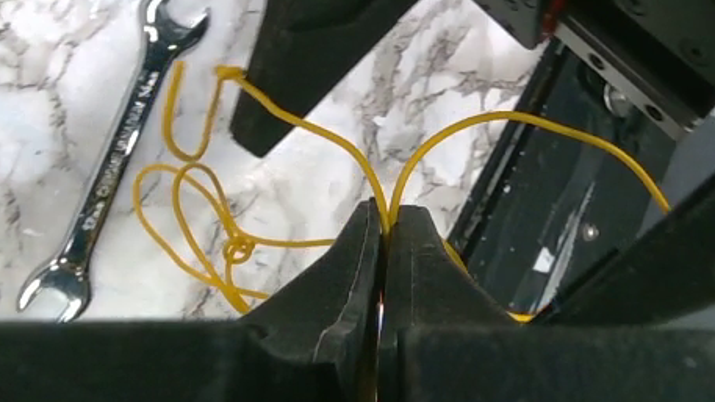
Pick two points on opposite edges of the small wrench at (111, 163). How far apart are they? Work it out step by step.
Physical size ≈ 12.1 cm
Opposite edges: (59, 291), (171, 21)
Size in pixels = √((171 - 59)² + (291 - 21)²) = 292 px
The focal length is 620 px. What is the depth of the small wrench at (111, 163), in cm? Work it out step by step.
Distance = focal length × physical size / size in pixels = 620 × 12.1 / 292 = 25.7 cm
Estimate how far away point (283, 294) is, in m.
0.089
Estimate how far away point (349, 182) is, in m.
0.317
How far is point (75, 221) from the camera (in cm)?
24.5
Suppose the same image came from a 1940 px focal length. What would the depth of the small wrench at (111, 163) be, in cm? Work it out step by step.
Distance = focal length × physical size / size in pixels = 1940 × 12.1 / 292 = 80.4 cm
